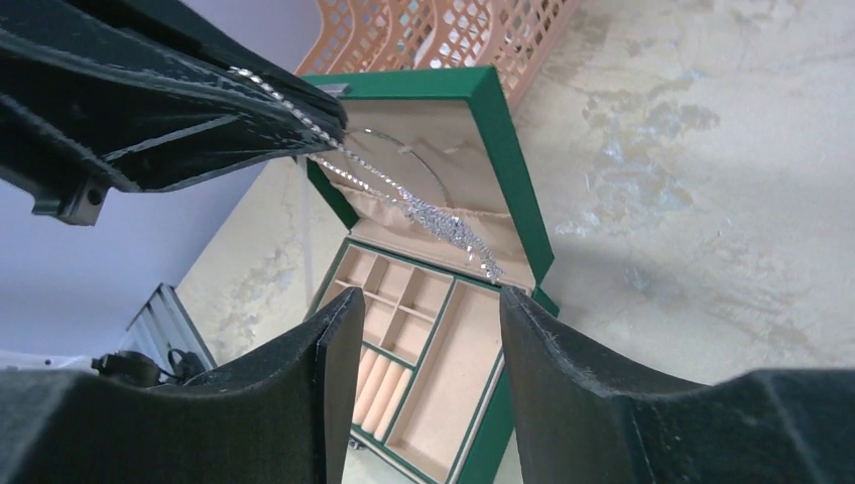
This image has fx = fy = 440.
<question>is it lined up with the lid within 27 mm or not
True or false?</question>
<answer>False.</answer>
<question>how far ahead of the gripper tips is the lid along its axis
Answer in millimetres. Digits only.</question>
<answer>161</answer>
